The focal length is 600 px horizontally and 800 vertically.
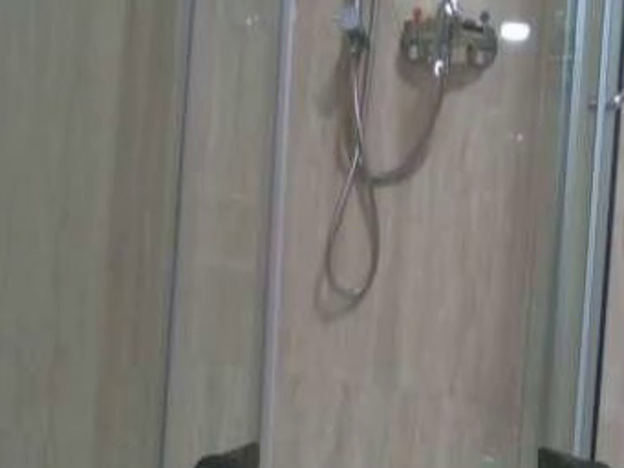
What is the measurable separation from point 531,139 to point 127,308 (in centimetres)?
87.0

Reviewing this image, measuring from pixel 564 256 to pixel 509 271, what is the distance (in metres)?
0.296

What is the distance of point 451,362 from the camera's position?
1.265m

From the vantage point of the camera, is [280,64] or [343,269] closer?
[280,64]

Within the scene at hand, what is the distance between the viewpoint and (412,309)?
4.233 ft

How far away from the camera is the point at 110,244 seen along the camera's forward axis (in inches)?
41.77

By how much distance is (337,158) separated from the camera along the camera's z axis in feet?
4.427

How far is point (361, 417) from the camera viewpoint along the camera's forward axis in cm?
129.9

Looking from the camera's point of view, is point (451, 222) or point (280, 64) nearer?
point (280, 64)

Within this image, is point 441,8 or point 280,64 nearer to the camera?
point 280,64

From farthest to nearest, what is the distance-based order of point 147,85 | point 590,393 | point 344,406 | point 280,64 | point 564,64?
point 344,406
point 147,85
point 564,64
point 590,393
point 280,64

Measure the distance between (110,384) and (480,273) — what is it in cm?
74.9

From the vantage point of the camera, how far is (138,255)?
3.941 ft

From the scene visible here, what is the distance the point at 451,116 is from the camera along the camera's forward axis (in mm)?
1301

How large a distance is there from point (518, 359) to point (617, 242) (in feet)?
0.917

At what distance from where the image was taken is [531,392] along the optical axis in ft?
3.955

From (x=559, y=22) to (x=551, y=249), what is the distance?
353 millimetres

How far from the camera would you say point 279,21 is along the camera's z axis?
57.8 cm

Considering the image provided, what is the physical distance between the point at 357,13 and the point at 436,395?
0.628 meters

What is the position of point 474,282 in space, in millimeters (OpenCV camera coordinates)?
(354, 76, 1265)

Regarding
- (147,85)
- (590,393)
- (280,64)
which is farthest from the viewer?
(147,85)

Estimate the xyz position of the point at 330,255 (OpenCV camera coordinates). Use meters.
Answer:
(0.044, 0.033, 1.338)

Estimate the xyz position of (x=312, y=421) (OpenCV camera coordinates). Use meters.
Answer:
(0.003, 0.310, 1.322)
